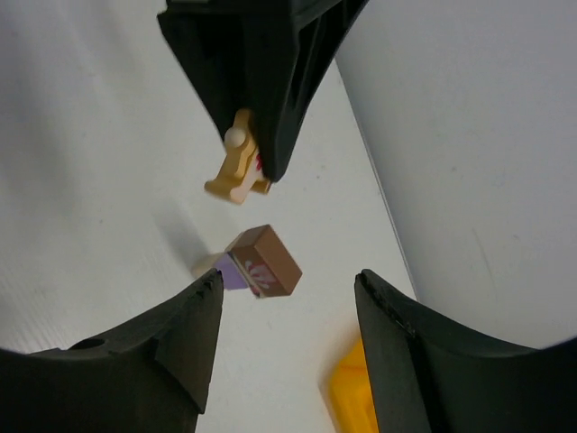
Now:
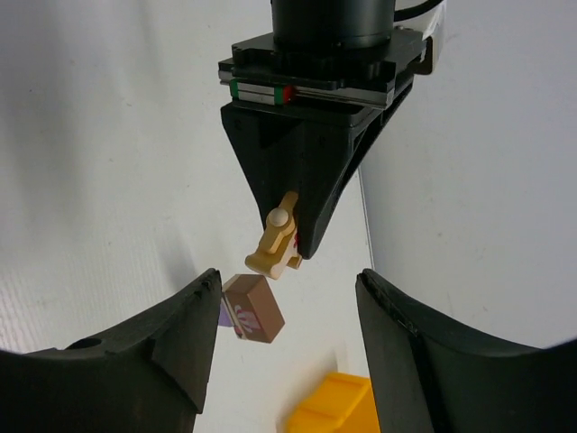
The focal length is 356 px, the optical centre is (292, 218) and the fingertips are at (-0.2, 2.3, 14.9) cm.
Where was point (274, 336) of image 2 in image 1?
[293, 287]
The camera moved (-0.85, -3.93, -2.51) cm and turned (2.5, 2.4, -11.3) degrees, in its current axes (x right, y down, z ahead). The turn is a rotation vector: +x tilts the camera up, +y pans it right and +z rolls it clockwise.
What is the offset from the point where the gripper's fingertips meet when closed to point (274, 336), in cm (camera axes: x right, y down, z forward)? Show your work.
In image 1: (293, 287)
Lens distortion: small
Without the rotation = (293, 287) rotated by (-2.5, -2.4, 11.3) degrees = (263, 301)
Disparity in y = 301 − 336 = -35 px
Pixels from centre = 301 − 218 = 83 px
Depth = (focal length × move down − pixels from centre × move ahead) ÷ disparity = (356 × (-3.93) − 83 × (-2.51)) ÷ (-35) = (-1399.08 − (-208.33)) ÷ (-35) = -1190.75 ÷ (-35) = 34.0 cm
Right of the camera = (x − centre x) × depth ÷ focal length = (274 − 292) × 34.0 ÷ 356 = -1.7 cm
Down from the camera = (y − centre y) × depth ÷ focal length = (336 − 218) × 34.0 ÷ 356 = 11.3 cm
Offset = (right, down, depth) − fingertips = (-1.7, 11.3, 34.0) − (-0.2, 2.3, 14.9) = (-1.5, 9.0, 19.1) cm
Between the fingers? no
